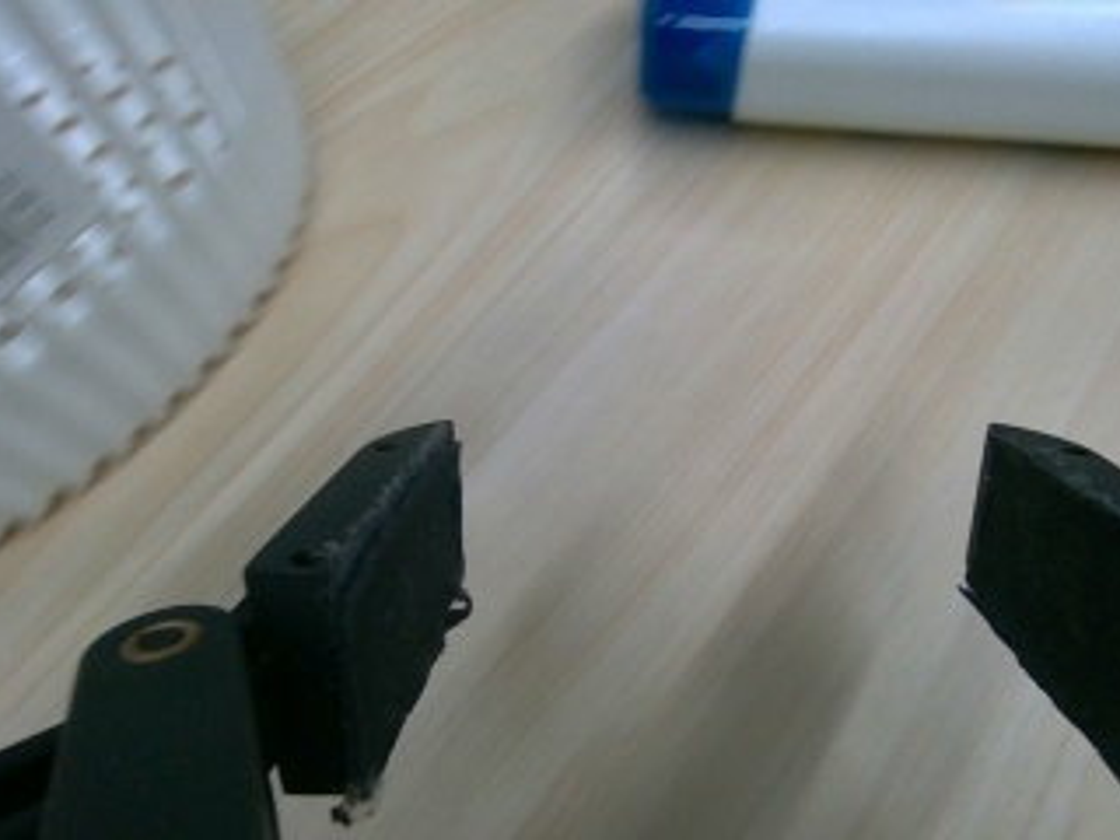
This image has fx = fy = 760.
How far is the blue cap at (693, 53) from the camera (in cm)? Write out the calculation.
Real size: about 1.9 cm
Opposite edges: (646, 47), (739, 59)
Size in the image = sqrt((739 - 646)^2 + (59 - 47)^2) = 94 px
Distance = focal length * real size / size in the image = 760 * 1.9 / 94 = 15.4 cm
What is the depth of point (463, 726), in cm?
12.0
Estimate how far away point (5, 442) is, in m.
0.110
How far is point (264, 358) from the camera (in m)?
0.143
